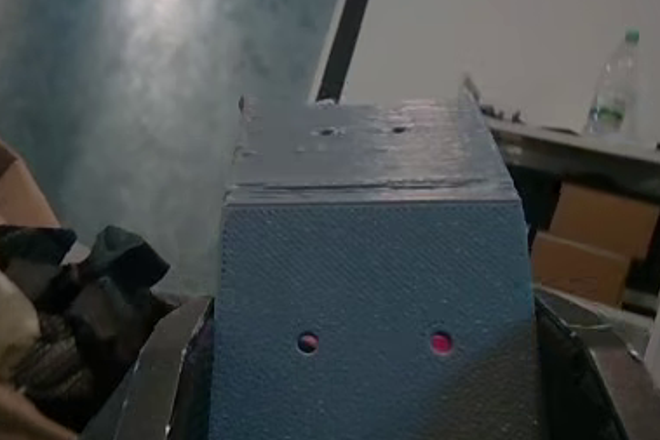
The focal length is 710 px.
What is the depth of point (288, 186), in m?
0.106
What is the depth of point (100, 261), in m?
0.321
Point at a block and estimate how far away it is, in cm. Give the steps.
Position in the image: (378, 364)
Edges: (216, 323), (531, 302)
Apparent span = √((531 - 216)² + (323 - 302)²) = 316 px
Physical span ≈ 4.3 cm
Distance = focal length × physical span / apparent span = 710 × 4.3 / 316 = 9.7 cm
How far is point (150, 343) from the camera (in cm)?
9.0
